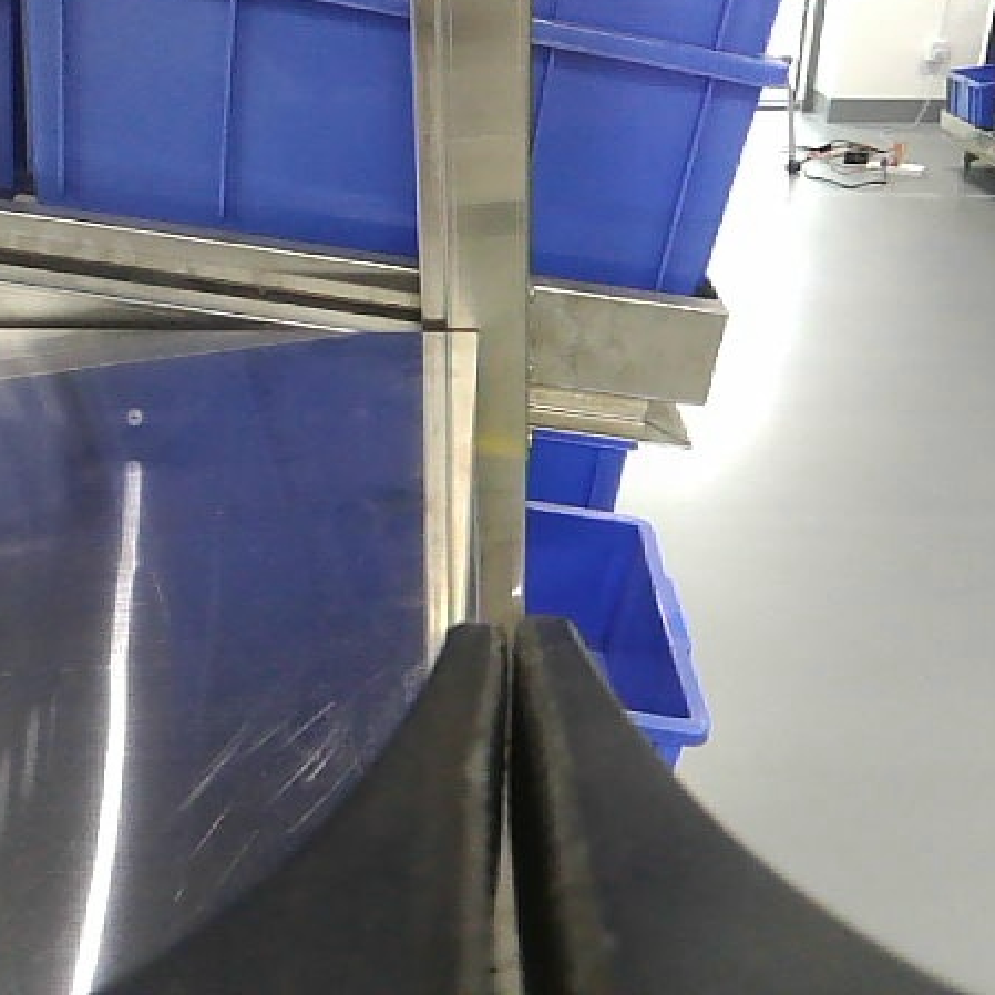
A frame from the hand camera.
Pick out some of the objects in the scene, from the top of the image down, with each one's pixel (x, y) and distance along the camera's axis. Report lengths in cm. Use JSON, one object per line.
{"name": "blue plastic crate", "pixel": [581, 470], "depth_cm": 143.1}
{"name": "blue plastic crate", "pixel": [601, 572], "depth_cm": 132.2}

